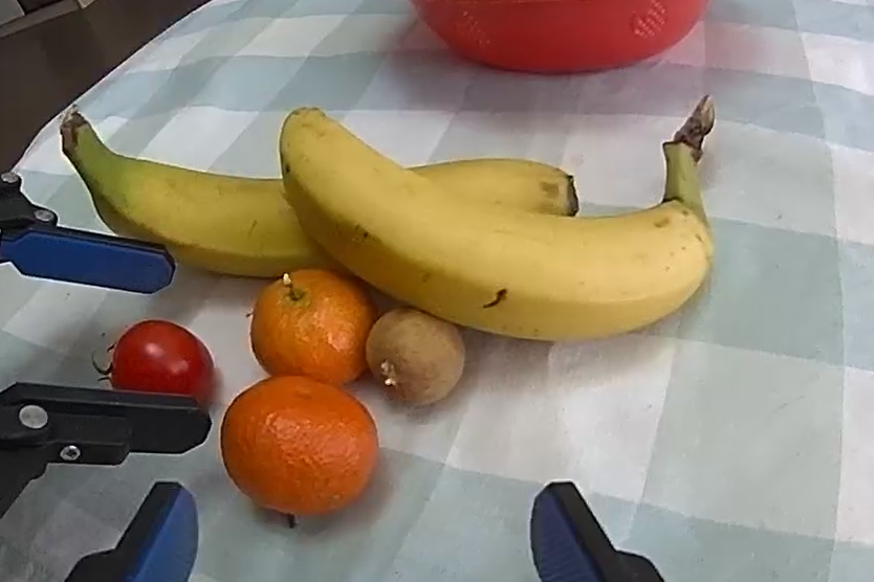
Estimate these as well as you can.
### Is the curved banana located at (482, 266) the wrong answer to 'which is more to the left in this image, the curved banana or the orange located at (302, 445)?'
Yes.

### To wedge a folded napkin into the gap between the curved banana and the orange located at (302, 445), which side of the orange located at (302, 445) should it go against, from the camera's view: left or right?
Right.

